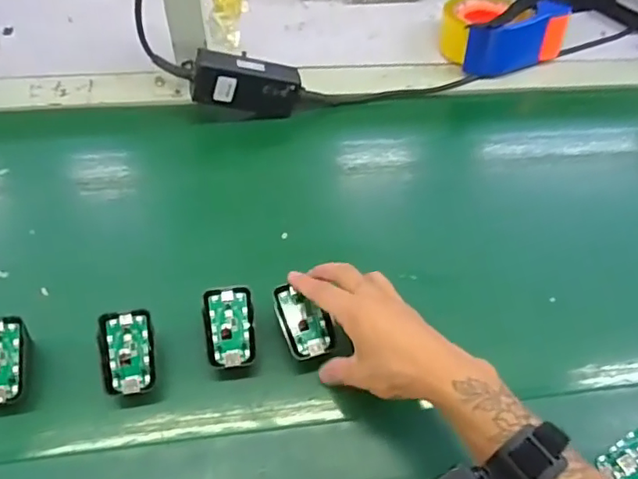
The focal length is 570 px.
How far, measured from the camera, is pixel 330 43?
30.88 inches

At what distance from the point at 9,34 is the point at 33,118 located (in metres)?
0.165

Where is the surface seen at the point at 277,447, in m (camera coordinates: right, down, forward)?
(-0.032, 0.169, 0.448)

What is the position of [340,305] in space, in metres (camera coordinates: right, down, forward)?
(0.019, 0.054, 0.451)

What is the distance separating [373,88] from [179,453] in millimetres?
492

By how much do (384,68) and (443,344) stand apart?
45.6 centimetres

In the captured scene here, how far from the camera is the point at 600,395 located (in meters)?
0.487

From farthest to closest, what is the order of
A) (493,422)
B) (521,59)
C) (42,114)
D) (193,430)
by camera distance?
(521,59), (42,114), (193,430), (493,422)

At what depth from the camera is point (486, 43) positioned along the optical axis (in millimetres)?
713

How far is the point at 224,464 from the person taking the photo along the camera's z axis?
0.435m

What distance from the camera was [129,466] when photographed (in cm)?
42.8

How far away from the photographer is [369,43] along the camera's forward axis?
2.580 ft

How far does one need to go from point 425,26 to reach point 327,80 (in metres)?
0.164

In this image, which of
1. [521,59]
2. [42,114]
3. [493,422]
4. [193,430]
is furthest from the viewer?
[521,59]

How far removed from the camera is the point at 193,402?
47.7 centimetres

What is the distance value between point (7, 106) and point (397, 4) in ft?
1.739

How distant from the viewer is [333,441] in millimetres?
452

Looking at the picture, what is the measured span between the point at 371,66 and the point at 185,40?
249mm

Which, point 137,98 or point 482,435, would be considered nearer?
point 482,435

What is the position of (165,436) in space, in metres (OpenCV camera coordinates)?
(-0.122, 0.159, 0.451)

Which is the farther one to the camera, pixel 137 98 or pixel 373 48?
pixel 373 48

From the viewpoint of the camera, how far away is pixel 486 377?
39.3 centimetres

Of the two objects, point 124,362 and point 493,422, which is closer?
point 493,422
